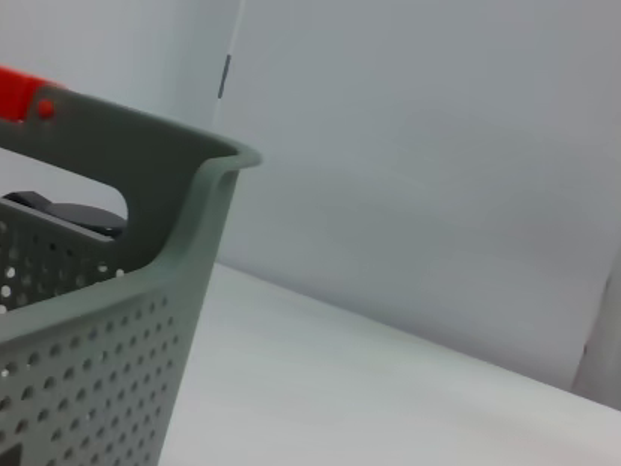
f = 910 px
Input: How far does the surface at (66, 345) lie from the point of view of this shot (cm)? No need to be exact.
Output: Roughly 26cm
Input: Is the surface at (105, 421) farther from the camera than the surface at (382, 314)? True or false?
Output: False
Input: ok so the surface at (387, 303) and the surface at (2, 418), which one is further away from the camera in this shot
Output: The surface at (387, 303)
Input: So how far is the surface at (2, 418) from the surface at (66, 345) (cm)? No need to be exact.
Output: Roughly 3cm
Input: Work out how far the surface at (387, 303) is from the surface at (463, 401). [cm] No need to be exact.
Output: Roughly 17cm
